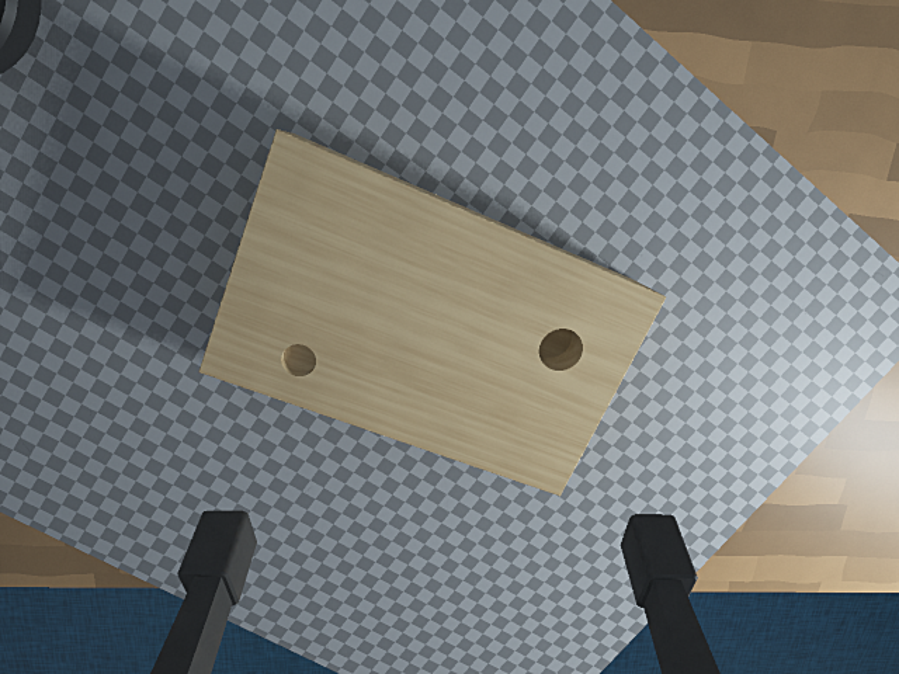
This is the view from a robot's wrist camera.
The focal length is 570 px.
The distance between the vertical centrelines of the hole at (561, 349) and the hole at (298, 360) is 13.6 centimeters.
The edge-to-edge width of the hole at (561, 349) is 2.4 centimeters.
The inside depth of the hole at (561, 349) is 2.1 centimeters.
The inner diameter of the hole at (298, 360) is 1.8 centimeters.
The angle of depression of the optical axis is 72°.
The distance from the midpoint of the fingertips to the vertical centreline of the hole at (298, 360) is 6.6 centimeters.
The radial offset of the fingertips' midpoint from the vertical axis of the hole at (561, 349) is 7.5 centimeters.
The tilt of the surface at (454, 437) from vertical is 90°.
